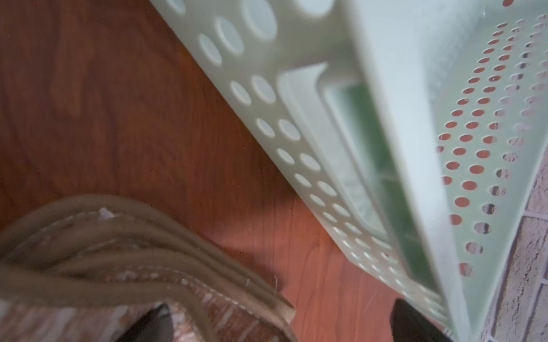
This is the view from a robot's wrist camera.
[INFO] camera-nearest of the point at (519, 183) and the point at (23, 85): the point at (23, 85)
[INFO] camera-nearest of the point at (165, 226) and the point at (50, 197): the point at (50, 197)
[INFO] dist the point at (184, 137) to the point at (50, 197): 4.5cm
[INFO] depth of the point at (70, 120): 7.5cm
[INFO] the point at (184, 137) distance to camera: 9.4cm
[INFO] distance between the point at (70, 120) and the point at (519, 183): 24.0cm
